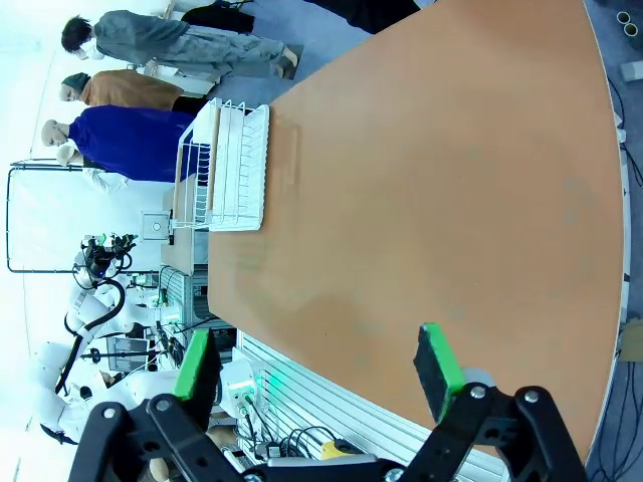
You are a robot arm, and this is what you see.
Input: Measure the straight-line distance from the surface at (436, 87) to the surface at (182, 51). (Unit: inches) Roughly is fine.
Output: roughly 87 inches
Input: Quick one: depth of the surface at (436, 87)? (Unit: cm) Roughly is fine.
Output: roughly 45 centimetres
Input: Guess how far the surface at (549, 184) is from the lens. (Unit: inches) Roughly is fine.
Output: roughly 13 inches
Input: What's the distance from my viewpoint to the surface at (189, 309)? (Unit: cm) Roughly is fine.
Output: roughly 201 centimetres
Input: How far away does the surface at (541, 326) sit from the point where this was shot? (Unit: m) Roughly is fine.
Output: roughly 0.33 metres
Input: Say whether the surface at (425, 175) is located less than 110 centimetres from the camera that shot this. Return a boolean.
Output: true
